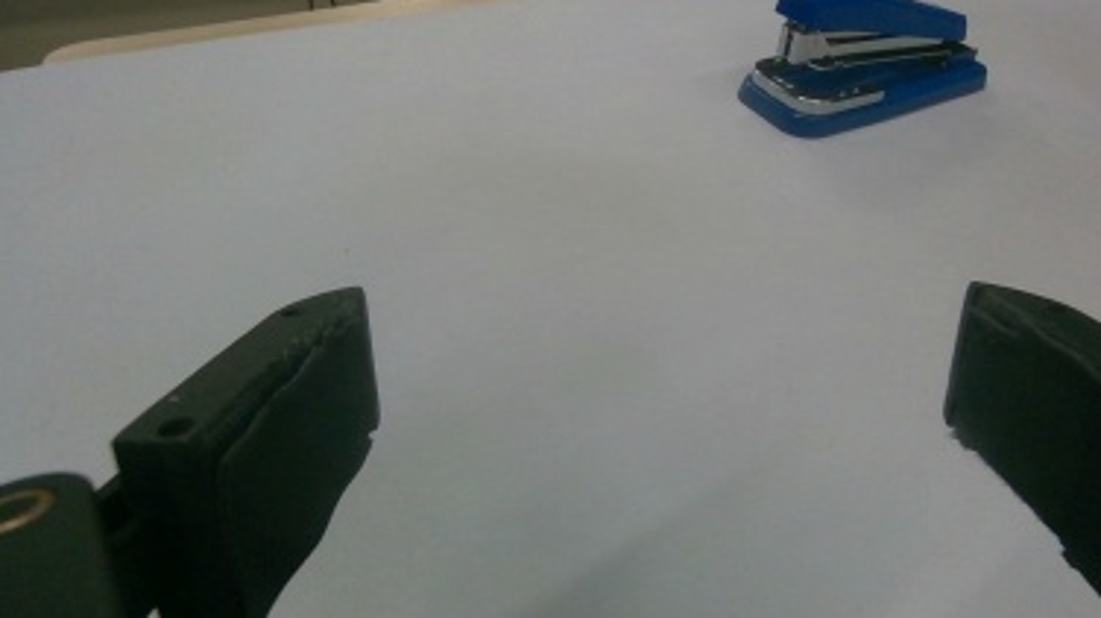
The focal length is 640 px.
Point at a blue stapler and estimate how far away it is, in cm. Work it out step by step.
Pixel: (874, 60)
Edges: (747, 77), (965, 17)
Span in the image = √((965 − 747)² + (77 − 17)²) = 226 px
Physical span ≈ 11.6 cm
Distance = focal length × physical span / span in the image = 640 × 11.6 / 226 = 32.8 cm
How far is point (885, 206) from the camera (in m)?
0.258
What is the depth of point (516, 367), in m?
0.192
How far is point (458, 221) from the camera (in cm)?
24.5
